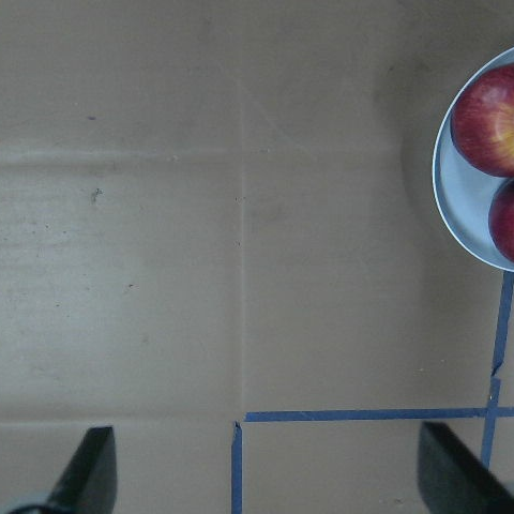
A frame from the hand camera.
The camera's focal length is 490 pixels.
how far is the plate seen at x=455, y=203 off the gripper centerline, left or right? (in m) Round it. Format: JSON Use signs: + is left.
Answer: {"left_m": -0.18}
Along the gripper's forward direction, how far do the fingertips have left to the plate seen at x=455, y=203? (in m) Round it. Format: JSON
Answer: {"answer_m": 0.26}
